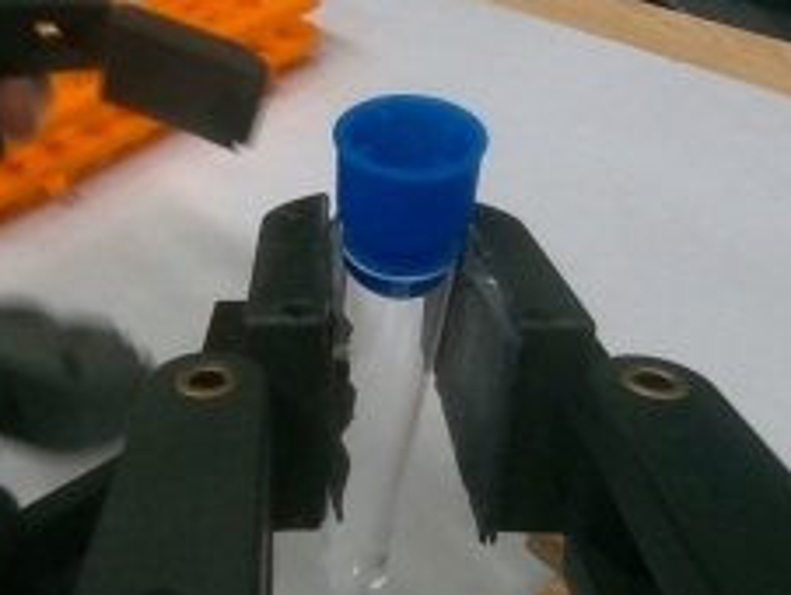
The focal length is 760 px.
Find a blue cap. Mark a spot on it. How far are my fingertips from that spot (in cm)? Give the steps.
Where the fingertips would meet: pixel (370, 280), depth ~ 11.2 cm
Blue cap: pixel (407, 138), depth ~ 7.4 cm
Ahead = object depth - fingertip depth = 7.4 - 11.2 = -3.8 cm
Right of the fingertips ~ 0.1 cm
Down from the fingertips ~ -1.7 cm
Distance = sqrt(ahead**2 + right**2 + down**2) = sqrt((-3.8)**2 + 0.1**2 + (-1.7)**2) = 4.2 cm
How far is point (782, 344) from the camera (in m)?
0.28
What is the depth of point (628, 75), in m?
0.43
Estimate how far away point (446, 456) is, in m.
0.26
